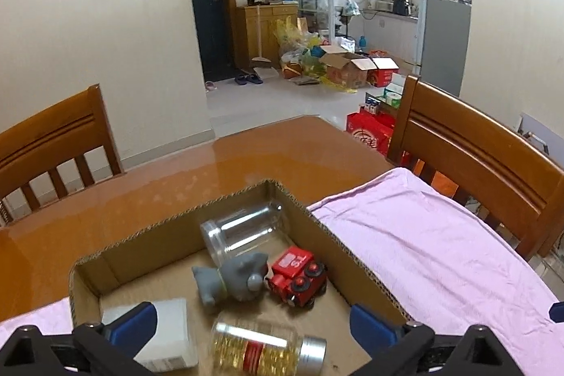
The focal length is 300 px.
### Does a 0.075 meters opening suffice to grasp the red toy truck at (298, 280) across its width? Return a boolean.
true

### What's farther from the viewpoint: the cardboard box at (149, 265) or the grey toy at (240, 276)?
the cardboard box

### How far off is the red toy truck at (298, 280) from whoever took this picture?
around 27.3 centimeters

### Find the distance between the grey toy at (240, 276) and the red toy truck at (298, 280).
around 5.4 centimeters

